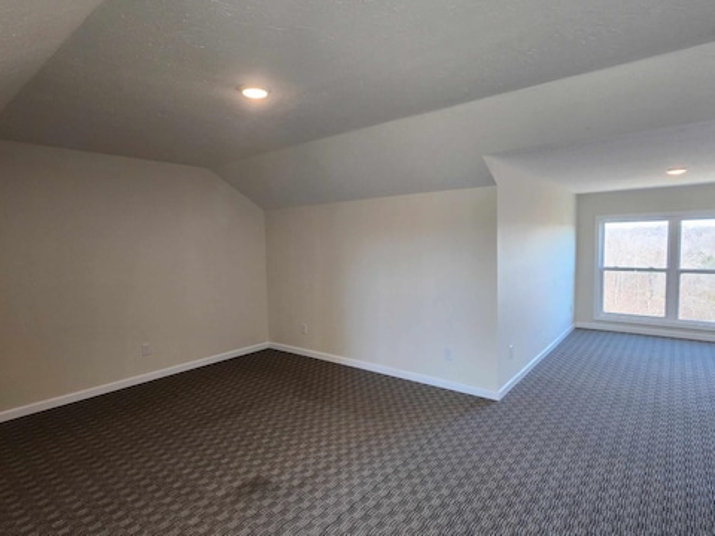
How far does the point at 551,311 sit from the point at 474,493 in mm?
3476

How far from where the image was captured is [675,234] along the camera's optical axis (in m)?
5.54

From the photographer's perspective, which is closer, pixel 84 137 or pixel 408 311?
pixel 84 137

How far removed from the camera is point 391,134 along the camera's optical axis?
3105 millimetres

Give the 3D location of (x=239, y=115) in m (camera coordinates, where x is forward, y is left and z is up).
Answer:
(2.75, 0.80, 1.04)

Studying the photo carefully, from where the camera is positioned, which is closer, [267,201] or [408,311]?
[408,311]

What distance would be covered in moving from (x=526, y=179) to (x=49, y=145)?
4392mm

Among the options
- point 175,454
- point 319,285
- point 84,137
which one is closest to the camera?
point 175,454

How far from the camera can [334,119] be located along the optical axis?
286 cm

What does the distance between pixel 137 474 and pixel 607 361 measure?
4673 mm

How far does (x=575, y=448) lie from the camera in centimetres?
269

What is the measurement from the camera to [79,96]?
2.36 metres

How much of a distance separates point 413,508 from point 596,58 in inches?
96.0

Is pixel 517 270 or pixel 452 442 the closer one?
pixel 452 442

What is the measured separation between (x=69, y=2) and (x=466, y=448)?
3.03 m

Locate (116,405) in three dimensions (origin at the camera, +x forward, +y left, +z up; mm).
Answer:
(3618, 2140, -1226)

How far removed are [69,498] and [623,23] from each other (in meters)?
3.62

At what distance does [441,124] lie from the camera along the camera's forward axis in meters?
2.85

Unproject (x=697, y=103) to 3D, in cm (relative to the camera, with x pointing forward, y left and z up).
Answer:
(221, -187, 90)

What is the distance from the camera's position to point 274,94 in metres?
2.38

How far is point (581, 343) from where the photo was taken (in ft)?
17.6

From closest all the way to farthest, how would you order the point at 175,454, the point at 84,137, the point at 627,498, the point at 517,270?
the point at 627,498 < the point at 175,454 < the point at 84,137 < the point at 517,270

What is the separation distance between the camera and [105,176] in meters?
3.88
